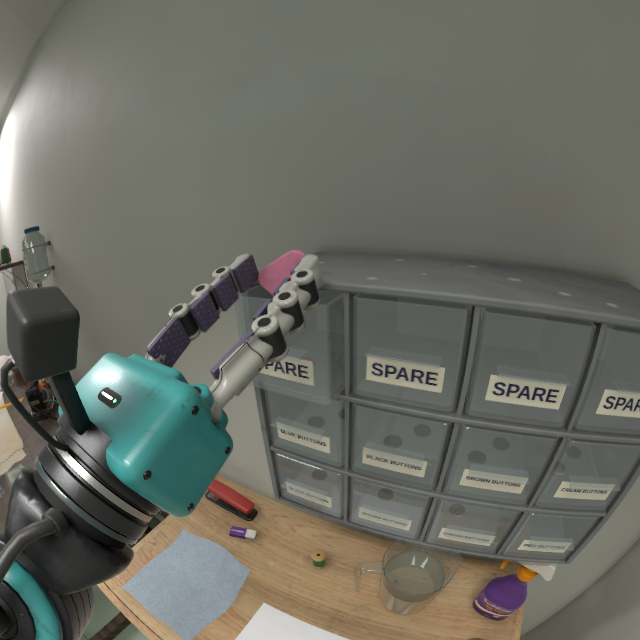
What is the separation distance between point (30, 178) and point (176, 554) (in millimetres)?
1598

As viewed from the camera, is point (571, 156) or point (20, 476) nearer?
point (20, 476)

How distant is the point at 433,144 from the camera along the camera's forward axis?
0.302m

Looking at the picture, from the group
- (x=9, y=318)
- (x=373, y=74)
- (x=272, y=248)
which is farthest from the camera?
(x=272, y=248)

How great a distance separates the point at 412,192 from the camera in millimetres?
333

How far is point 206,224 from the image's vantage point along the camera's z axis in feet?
1.596

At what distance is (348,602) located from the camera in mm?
416

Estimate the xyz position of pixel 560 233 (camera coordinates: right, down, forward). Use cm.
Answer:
(26.6, -9.6, 26.8)

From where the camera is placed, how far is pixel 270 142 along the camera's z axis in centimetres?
38.8

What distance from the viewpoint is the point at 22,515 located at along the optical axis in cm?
6.7

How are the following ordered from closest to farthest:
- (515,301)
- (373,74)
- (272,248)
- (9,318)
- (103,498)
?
(9,318)
(103,498)
(515,301)
(373,74)
(272,248)

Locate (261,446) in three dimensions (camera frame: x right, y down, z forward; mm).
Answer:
(-122, 264, 614)

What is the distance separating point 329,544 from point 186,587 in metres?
0.316

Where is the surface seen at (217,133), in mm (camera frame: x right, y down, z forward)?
(-162, -294, 420)

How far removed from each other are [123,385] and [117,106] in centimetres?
75.3

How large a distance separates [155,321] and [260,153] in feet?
1.469

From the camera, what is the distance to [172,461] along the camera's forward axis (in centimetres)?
10.8

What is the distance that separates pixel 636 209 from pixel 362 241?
0.349 meters

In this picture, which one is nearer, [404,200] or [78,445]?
[78,445]

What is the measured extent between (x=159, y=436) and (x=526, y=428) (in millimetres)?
247

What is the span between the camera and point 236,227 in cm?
46.1

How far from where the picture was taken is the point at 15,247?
1310mm

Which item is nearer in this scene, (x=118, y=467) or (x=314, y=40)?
(x=118, y=467)
